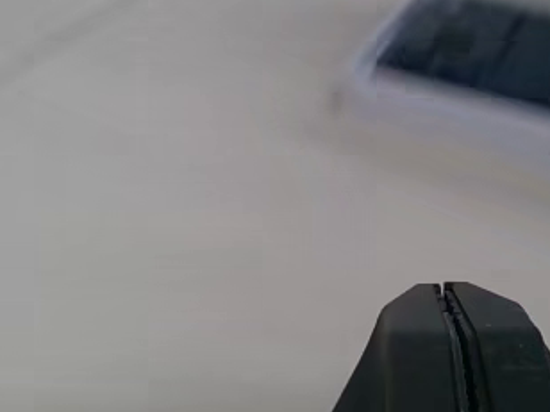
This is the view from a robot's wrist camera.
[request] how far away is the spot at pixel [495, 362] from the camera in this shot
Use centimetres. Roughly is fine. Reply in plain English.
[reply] The range from the camera to the spot at pixel [495, 362] is 7 cm.
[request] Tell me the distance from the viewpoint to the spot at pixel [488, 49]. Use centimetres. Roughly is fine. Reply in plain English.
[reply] The spot at pixel [488, 49] is at a depth of 24 cm.
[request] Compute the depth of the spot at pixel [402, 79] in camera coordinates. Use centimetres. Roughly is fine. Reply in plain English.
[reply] Seen from the camera, the spot at pixel [402, 79] lies at a depth of 23 cm.
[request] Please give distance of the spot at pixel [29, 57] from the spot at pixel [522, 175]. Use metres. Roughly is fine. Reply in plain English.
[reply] Going straight from the spot at pixel [29, 57] to the spot at pixel [522, 175] covers 0.19 m.
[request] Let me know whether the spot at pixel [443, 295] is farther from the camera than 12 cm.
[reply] no
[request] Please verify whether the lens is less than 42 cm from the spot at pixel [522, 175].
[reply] yes
